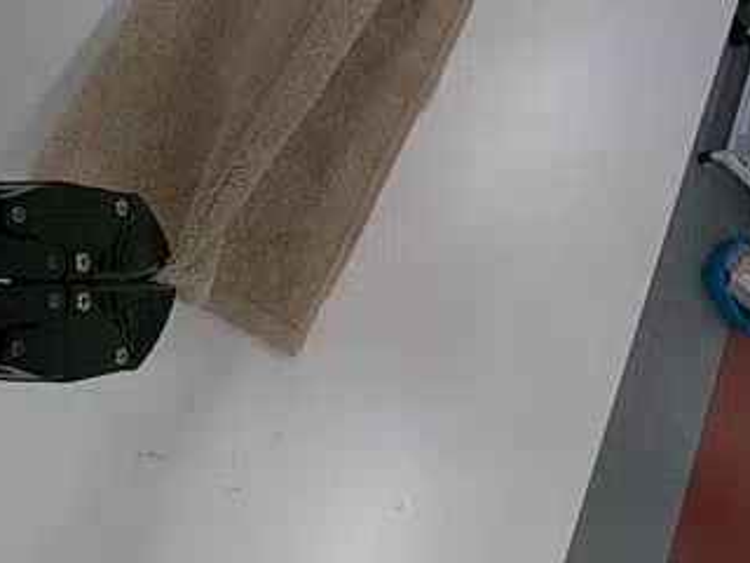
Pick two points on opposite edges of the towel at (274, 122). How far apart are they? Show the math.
Real size ~ 17.1 cm
Edges: (109, 38), (384, 179)
Apparent size = sqrt((384 - 109)**2 + (179 - 38)**2) = 309 px
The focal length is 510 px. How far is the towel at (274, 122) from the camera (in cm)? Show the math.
Depth = focal length * real size / apparent size = 510 * 17.1 / 309 = 28.2 cm
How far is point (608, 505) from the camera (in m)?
1.596
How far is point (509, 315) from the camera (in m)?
0.369
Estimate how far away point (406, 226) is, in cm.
33.5
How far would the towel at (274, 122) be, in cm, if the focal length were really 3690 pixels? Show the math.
Depth = focal length * real size / apparent size = 3690 * 17.1 / 309 = 204.2 cm
